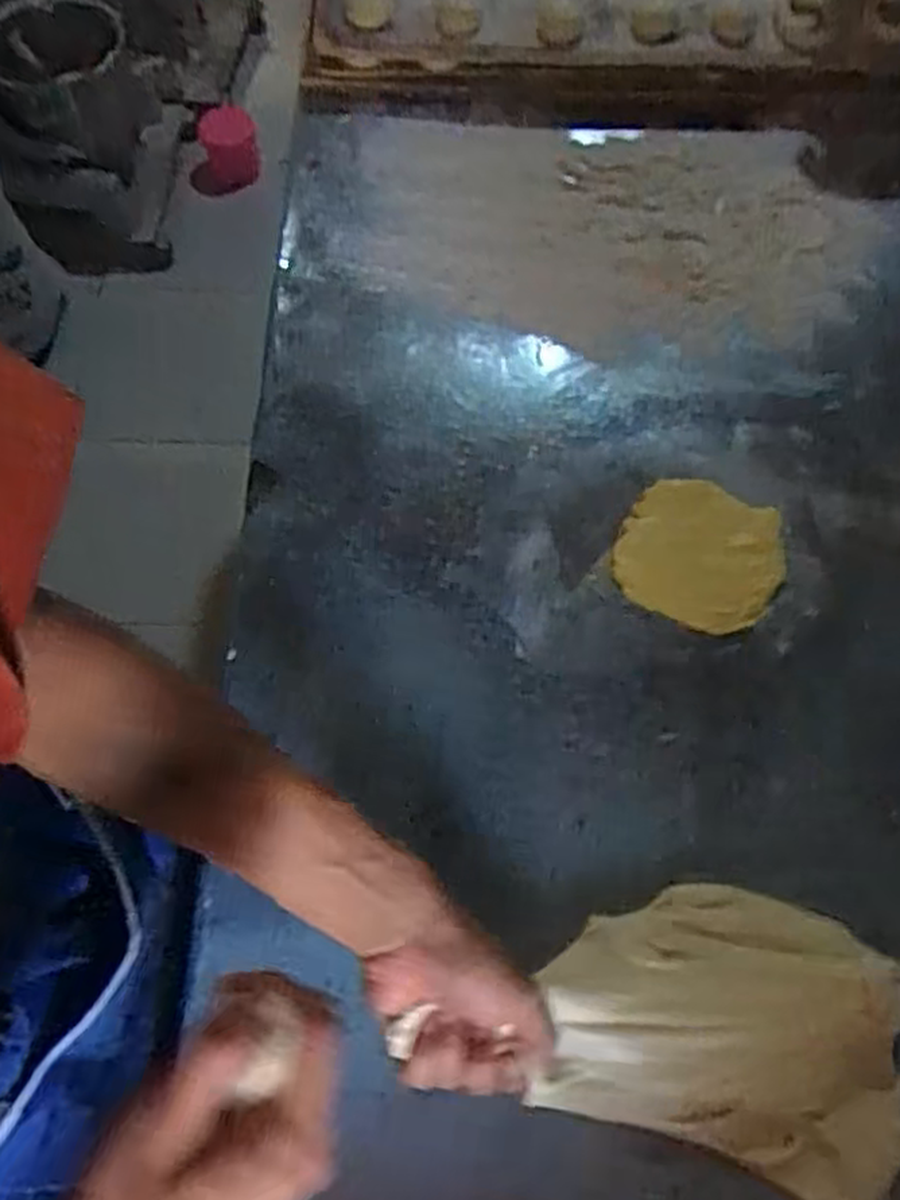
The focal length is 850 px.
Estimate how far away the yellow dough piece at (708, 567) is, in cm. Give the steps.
Opposite edges: (624, 518), (781, 586)
True span: about 12.2 cm
Span in pixels = sqrt((781 - 624)^2 + (586 - 518)^2) = 171 px
Distance = focal length * true span / span in pixels = 850 * 12.2 / 171 = 60.6 cm
